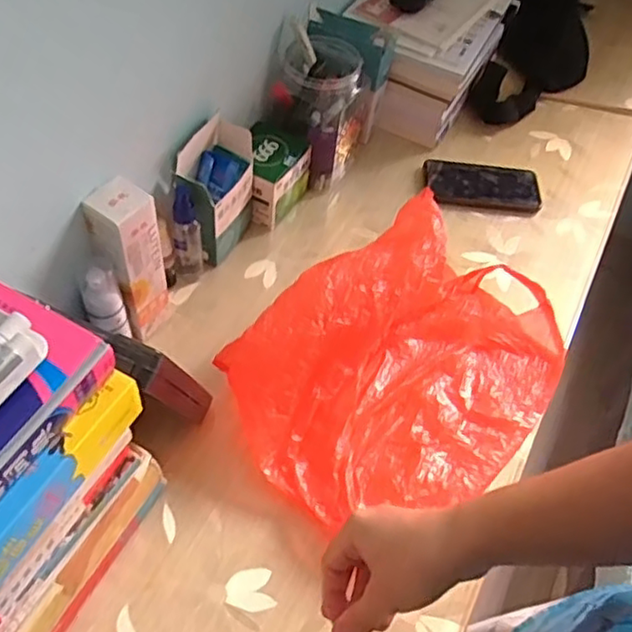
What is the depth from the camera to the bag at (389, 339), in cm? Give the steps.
Edge pixels: (280, 492), (515, 270)
True size across the view ≈ 31.6 cm
Size in the image = sqrt((515 - 280)^2 + (492 - 270)^2) = 323 px
Focal length ≈ 650 px
Depth = focal length * true size / size in the image = 650 * 31.6 / 323 = 63.6 cm
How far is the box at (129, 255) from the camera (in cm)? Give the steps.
Edge pixels: (109, 180), (157, 324)
True size across the view ≈ 14.4 cm
Size in the image = sqrt((157 - 109)^2 + (324 - 180)^2) = 152 px
Depth = focal length * true size / size in the image = 650 * 14.4 / 152 = 61.6 cm
